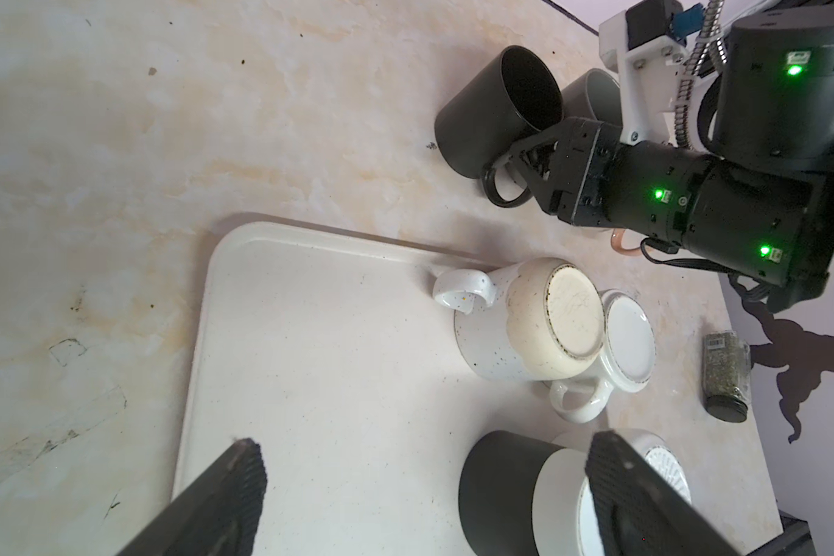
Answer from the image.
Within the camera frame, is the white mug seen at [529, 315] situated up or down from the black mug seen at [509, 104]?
Down.
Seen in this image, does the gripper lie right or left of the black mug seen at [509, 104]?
Left.
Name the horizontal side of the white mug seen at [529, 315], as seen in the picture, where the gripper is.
Left.
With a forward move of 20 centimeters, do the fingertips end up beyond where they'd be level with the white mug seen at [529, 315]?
Yes.
